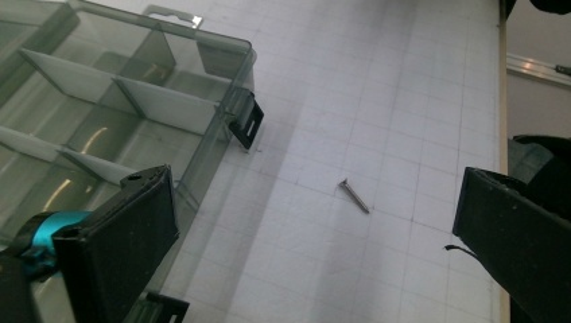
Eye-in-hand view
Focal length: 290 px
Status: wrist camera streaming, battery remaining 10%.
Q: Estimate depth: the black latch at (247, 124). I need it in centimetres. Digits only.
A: 18.3
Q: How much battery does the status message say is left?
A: The status message says 10% of the battery is left.
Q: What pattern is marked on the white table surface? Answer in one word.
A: Grid
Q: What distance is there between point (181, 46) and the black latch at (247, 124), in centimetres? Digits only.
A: 7.2
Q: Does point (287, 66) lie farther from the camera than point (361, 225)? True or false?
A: True.
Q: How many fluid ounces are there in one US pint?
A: 16 US fluid ounces
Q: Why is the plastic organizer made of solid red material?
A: It isn't red or solid-looking; the organizer is clear, see-through plastic.
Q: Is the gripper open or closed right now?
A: It's open.
